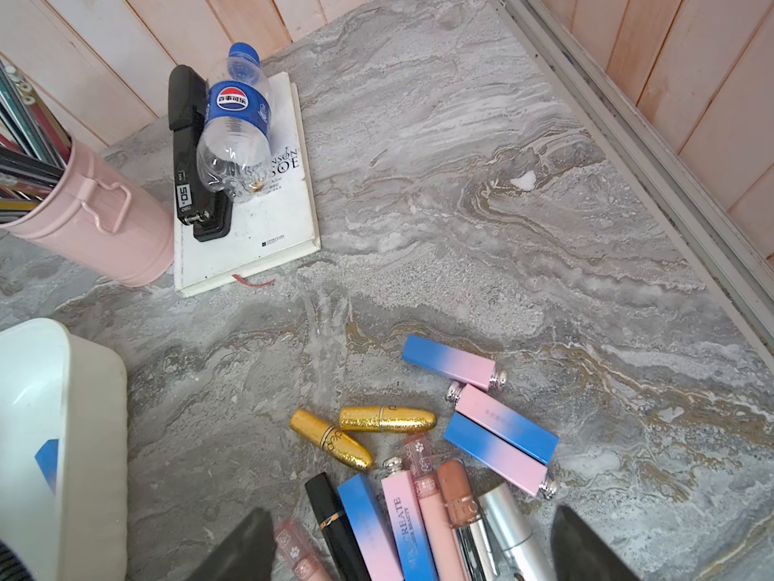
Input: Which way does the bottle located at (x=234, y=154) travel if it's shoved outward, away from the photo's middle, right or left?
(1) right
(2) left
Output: (2)
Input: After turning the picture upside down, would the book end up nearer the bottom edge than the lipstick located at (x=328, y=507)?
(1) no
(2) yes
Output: (2)
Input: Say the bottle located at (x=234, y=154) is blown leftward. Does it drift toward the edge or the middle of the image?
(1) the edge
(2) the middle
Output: (1)
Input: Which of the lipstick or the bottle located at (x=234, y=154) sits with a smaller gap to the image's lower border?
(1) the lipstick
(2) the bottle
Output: (1)
